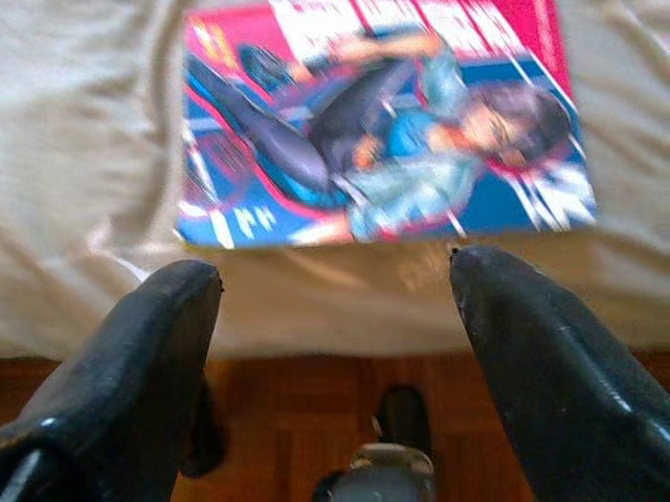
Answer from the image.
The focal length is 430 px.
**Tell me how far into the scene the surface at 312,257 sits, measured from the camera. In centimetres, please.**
About 24.4 centimetres

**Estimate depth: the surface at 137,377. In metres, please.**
About 0.060 metres

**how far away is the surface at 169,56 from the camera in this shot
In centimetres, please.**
About 25.8 centimetres

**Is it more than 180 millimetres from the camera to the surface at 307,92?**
Yes

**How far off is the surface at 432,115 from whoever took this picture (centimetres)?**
About 22.7 centimetres

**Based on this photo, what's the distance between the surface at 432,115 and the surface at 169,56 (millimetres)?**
About 166 millimetres

